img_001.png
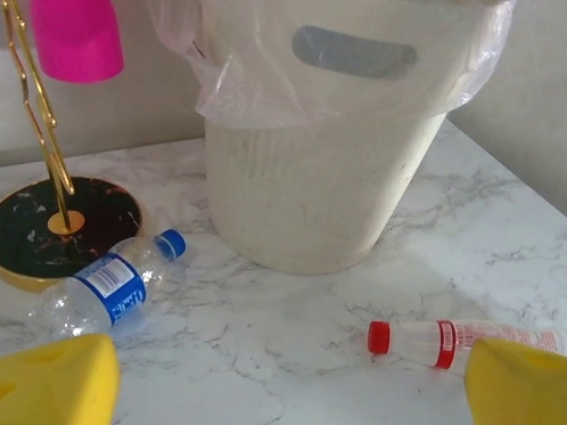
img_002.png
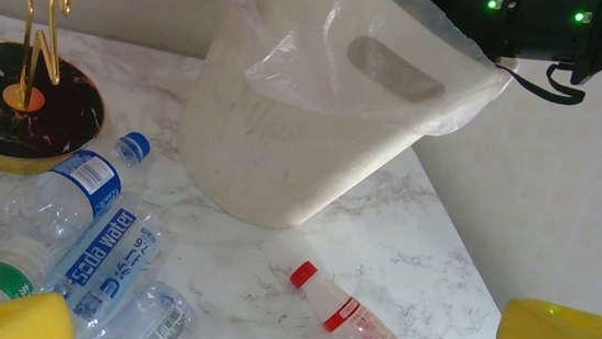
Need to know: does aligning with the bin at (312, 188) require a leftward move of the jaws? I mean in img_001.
No.
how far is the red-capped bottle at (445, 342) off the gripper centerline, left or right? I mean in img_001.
Right 5.5 in.
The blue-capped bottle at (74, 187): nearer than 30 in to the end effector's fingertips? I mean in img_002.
Yes.
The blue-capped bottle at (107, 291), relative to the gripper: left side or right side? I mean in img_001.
Left.
